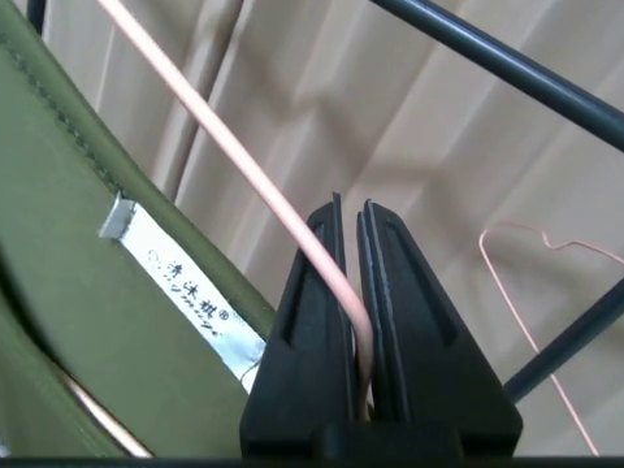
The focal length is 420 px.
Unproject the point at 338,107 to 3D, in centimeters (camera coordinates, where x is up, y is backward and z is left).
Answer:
(19.0, -62.9, -4.1)

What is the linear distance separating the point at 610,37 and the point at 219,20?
52.2 centimetres

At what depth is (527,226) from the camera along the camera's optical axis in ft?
1.942

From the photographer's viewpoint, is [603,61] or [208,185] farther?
[208,185]

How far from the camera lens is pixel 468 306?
27.09 inches

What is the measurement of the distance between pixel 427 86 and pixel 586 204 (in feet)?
0.878

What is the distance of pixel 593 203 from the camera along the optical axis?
0.550 metres

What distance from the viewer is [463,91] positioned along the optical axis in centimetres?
55.6

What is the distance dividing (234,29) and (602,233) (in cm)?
60.7

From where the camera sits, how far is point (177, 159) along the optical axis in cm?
79.0

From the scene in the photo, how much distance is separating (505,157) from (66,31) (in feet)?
2.512

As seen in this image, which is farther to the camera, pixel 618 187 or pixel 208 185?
pixel 208 185

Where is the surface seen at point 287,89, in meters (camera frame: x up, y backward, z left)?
(0.221, -0.644, 0.036)

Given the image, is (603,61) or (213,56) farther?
(213,56)

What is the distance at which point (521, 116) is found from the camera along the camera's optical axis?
54.1cm

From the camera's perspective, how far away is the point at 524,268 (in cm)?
62.4

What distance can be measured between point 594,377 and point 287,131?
2.094ft

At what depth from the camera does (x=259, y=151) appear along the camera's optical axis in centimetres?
71.7

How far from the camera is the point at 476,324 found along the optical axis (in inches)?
27.58

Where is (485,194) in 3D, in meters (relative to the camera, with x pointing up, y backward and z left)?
(0.057, -0.599, -0.250)

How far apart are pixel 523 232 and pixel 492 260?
6.5 centimetres
